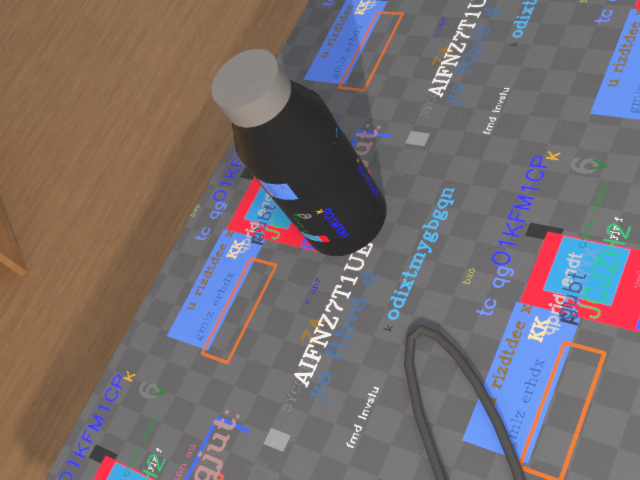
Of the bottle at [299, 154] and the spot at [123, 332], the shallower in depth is the bottle at [299, 154].
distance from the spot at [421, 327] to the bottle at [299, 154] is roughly 9 cm
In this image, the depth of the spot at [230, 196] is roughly 47 cm.
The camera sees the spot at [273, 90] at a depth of 34 cm.
